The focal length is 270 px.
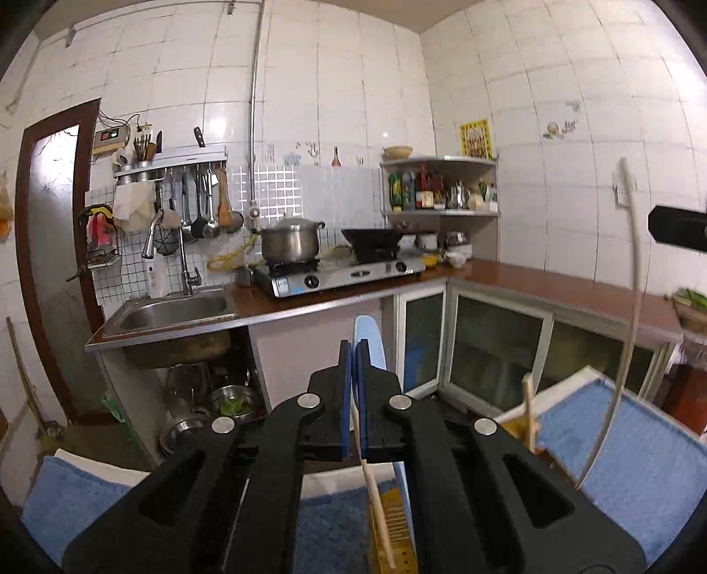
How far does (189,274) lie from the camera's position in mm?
1097

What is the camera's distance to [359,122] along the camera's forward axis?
1521 millimetres

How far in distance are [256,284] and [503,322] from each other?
3.628ft

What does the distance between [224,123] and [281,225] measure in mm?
719

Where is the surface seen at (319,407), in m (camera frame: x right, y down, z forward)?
(-0.010, 0.038, 0.075)

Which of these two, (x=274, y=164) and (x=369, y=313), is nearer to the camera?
(x=369, y=313)

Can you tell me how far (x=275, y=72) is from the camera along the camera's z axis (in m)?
1.187

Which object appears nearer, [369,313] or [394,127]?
[369,313]

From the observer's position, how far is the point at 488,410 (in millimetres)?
1096

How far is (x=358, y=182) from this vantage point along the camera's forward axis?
1.596m

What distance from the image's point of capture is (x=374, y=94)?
60.24 inches

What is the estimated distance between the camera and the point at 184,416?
3.396 feet

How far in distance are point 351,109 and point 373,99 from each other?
0.212 metres

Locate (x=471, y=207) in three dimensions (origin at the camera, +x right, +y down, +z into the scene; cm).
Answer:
(70.4, -44.0, 147.5)

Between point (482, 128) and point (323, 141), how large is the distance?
41.24 inches

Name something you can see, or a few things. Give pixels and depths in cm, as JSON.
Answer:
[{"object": "pale-blue spatula", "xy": [368, 336], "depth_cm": 12.9}]

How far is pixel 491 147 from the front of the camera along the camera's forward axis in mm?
1444

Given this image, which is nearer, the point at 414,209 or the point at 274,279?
the point at 274,279
